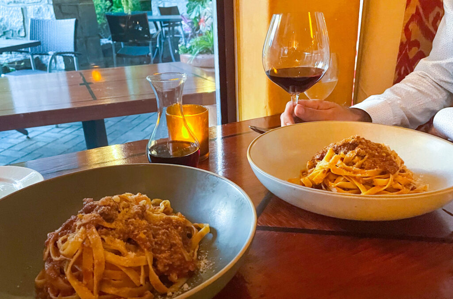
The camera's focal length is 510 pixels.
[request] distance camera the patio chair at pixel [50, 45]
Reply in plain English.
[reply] It's about 412 centimetres away.
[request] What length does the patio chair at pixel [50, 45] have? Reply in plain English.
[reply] around 95 centimetres
